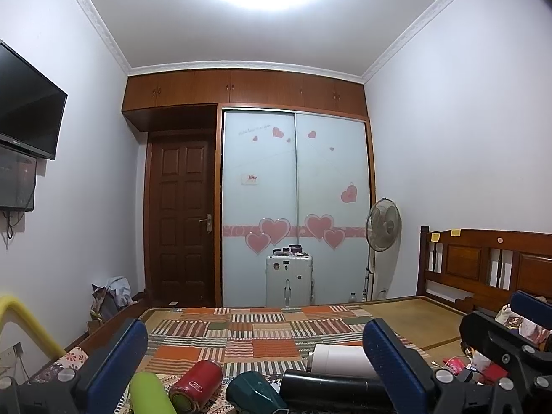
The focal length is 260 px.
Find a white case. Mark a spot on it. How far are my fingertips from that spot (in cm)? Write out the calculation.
Where the fingertips would meet: at (254, 313), depth ~ 13.1 cm
White case: at (288, 274), depth ~ 199.1 cm
Forward = object depth - fingertip depth = 199.1 - 13.1 = 186.0 cm
Right of the fingertips ~ 26.0 cm
Down from the fingertips ~ 18.5 cm
Total distance = sqrt(forward**2 + right**2 + down**2) = sqrt(186.0**2 + 26.0**2 + 18.5**2) = 188.7 cm
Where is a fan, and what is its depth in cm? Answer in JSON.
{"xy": [384, 223], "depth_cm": 186.9}
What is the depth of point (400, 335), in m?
1.018
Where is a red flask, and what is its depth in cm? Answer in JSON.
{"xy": [190, 394], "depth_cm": 34.2}
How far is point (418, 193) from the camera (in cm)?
169.4
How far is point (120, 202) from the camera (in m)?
2.340
